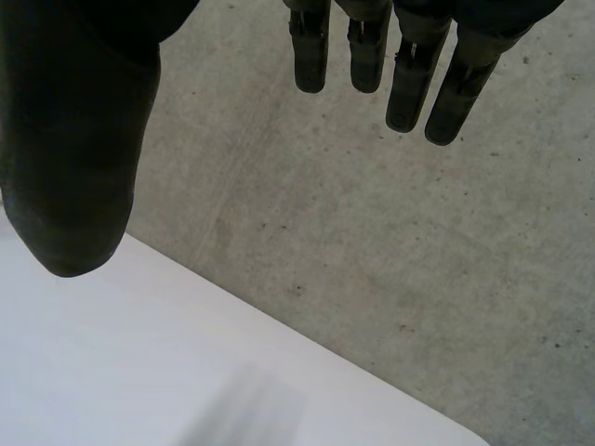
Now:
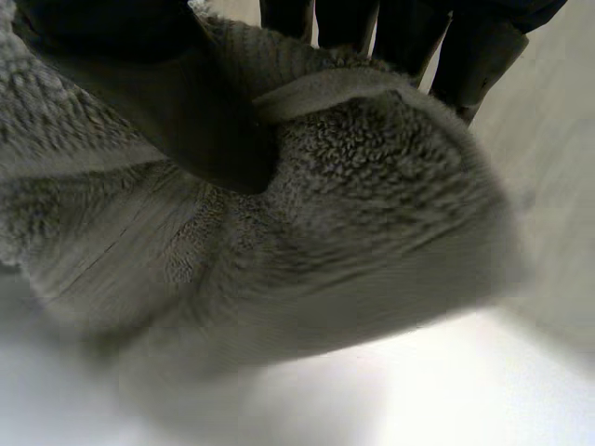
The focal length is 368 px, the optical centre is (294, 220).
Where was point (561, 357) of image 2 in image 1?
[334, 372]
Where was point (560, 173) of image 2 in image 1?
[334, 229]
